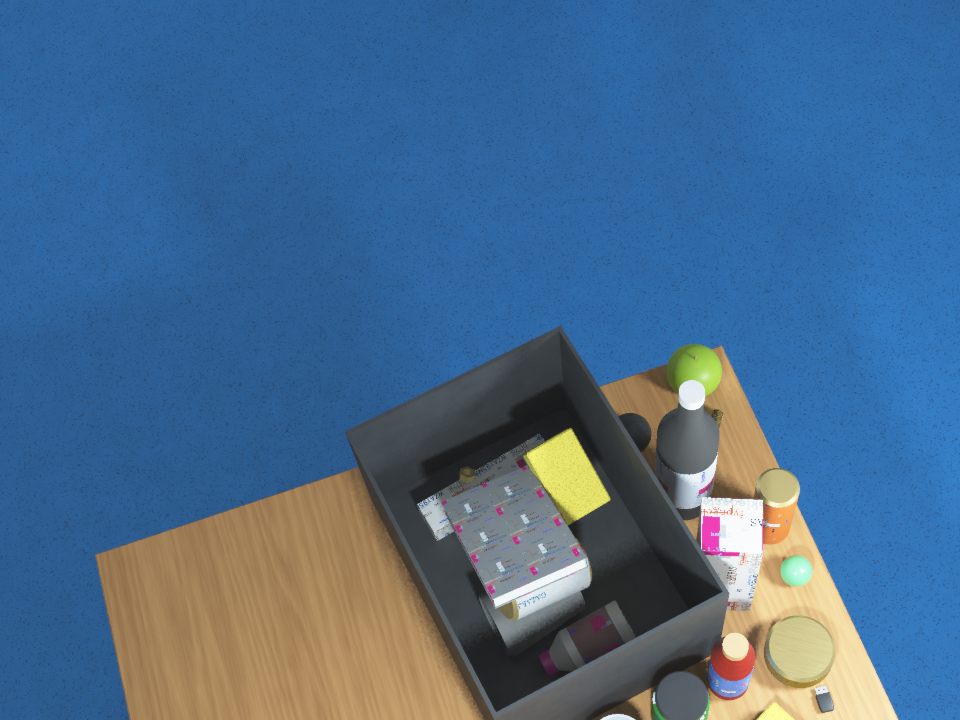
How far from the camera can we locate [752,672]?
72.56 inches

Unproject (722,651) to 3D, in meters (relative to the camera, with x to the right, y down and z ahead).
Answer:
(0.285, 0.342, 1.732)

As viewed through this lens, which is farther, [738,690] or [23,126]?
[23,126]

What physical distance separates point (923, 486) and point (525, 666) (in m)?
1.29

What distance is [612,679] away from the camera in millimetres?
1726

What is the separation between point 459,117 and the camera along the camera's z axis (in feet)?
11.13

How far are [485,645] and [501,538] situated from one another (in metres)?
0.19

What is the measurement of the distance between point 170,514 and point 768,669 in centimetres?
151.1

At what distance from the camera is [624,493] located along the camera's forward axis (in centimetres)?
192.8

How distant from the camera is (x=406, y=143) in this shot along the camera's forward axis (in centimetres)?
337.0

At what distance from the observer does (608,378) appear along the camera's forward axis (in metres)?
3.04

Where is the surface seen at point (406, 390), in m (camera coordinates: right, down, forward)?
(-0.153, 0.063, 3.069)

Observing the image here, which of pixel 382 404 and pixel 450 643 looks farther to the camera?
pixel 382 404

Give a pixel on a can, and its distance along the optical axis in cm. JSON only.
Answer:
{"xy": [799, 651], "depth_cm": 181.5}

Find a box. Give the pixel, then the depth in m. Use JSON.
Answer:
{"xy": [733, 544], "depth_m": 1.708}

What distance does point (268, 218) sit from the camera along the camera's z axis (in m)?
3.31

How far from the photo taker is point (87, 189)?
3.39 meters

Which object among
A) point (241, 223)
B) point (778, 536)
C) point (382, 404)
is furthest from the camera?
point (241, 223)

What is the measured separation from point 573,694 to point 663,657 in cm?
12.9
